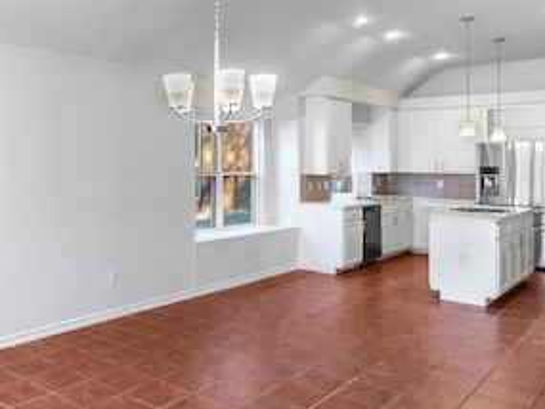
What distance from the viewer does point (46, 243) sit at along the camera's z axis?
202 inches

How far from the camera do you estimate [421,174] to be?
10.7 m

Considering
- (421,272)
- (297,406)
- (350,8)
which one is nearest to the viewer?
(297,406)

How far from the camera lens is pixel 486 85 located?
10.4m

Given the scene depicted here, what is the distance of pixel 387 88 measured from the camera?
10335 millimetres

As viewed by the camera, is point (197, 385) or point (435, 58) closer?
point (197, 385)

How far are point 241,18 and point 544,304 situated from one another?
13.9 feet

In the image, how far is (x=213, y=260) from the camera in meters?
7.21

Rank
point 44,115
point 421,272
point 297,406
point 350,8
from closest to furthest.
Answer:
1. point 297,406
2. point 44,115
3. point 350,8
4. point 421,272

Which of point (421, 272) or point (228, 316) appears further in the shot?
point (421, 272)

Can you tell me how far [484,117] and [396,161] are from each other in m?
1.38

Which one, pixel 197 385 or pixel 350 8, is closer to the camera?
pixel 197 385

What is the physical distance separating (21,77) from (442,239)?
467 cm

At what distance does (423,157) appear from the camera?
416 inches

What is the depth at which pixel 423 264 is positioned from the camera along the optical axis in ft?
30.7

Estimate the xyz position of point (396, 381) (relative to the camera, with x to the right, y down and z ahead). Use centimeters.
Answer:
(84, 123, 431)

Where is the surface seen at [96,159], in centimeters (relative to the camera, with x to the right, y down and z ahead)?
(-166, -42, 566)

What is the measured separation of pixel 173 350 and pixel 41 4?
2852 millimetres

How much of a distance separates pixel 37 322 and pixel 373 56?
578 cm

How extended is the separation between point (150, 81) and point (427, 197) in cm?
582

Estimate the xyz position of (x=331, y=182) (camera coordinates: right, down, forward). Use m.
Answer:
(0.84, -0.29, 9.89)

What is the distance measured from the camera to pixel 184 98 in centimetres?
360

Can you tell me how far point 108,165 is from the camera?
579 centimetres
